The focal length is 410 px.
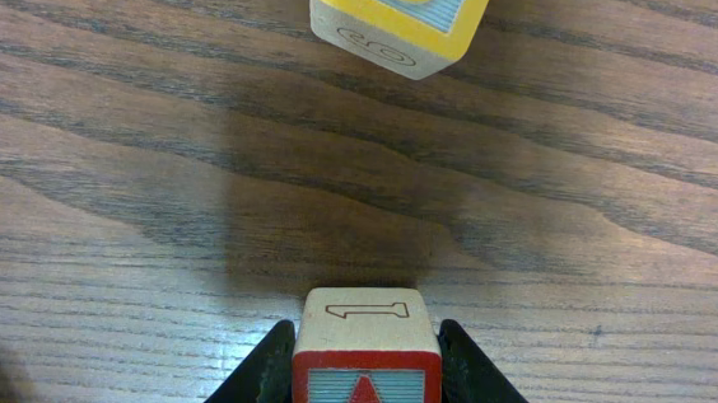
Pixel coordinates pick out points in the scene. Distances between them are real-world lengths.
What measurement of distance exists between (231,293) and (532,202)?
0.274 feet

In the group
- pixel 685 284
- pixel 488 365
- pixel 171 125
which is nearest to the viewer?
pixel 488 365

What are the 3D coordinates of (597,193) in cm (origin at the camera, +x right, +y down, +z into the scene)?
(6.5, -0.2, 11.3)

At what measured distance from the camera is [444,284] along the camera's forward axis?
11.3 cm

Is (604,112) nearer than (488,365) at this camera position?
No

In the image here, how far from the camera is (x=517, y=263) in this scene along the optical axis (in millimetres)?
114

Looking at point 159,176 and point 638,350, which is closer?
point 159,176

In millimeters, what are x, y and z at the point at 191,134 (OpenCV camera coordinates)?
(-41, -16, 100)

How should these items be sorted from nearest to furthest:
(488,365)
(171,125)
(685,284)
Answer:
1. (488,365)
2. (171,125)
3. (685,284)

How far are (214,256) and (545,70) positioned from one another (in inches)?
3.84

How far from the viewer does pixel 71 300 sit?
0.104m

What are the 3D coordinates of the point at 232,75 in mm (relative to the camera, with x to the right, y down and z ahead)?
(-30, -30, 99)

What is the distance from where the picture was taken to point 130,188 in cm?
10.1

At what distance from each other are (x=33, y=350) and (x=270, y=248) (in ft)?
0.217

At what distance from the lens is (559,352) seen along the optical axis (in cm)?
12.0

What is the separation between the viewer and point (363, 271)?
0.110 metres

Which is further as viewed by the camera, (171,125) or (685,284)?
(685,284)

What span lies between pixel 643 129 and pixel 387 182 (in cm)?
7.1

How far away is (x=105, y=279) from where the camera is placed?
104 millimetres

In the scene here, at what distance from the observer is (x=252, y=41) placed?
98mm

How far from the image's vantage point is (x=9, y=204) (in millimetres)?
99

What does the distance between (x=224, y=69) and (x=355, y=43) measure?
1.30 inches

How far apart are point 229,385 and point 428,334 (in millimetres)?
38
